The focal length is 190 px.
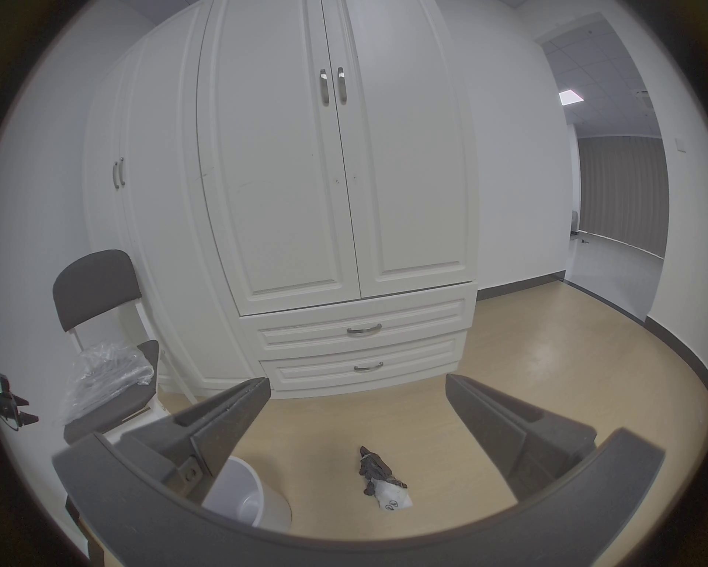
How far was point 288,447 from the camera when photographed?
1.757 ft

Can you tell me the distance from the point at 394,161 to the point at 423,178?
0.091 meters

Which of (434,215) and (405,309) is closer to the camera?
(434,215)

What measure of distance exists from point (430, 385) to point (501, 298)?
40.50 inches

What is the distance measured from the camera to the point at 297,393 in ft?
2.395

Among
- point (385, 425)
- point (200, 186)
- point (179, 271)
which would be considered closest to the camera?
point (200, 186)

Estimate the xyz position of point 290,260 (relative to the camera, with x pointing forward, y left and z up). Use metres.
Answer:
(0.520, 0.177, 0.066)

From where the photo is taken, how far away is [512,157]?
90.1 centimetres

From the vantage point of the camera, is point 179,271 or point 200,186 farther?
point 179,271

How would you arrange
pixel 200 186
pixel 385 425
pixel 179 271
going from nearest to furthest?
pixel 200 186 → pixel 179 271 → pixel 385 425

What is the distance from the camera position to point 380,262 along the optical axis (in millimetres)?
545

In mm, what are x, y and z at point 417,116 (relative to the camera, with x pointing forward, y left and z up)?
(398, -171, 450)

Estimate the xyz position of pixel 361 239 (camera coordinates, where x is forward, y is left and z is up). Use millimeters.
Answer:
(515, -22, 123)

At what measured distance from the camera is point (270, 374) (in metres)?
0.663

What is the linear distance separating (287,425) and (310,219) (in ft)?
2.466

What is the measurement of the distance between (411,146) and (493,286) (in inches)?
50.16

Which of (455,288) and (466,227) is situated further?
(455,288)

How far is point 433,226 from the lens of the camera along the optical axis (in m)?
0.516

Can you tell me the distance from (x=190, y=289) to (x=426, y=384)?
97.7 cm

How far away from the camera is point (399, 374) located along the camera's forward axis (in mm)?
714

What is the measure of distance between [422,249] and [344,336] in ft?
1.189

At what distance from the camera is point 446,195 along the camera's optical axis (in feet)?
1.590

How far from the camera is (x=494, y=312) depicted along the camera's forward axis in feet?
3.669
